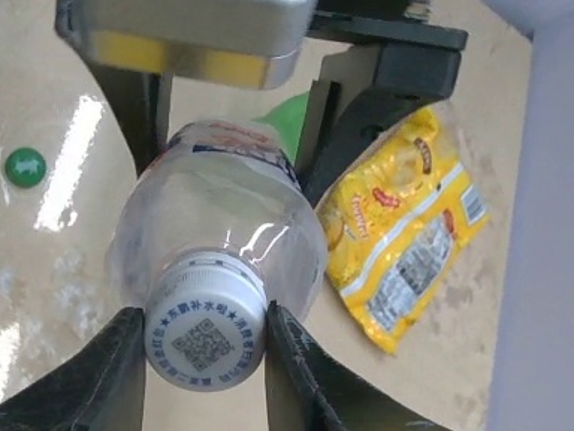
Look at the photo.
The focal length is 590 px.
Toward the yellow snack packet at (399,216), the green cap at (24,165) needs a camera-frame move of 342 millimetres to the right, 29 millimetres down and 171 millimetres forward.
Taking the green cap at (24,165) as reference, the white cap at (207,306) appears on the right side in the photo.
Along the image's vertical axis, the white cap at (207,306) is displaced from the yellow snack packet in this direction: down.
the white cap at (207,306) is the destination; in depth from the camera, the yellow snack packet goes closer
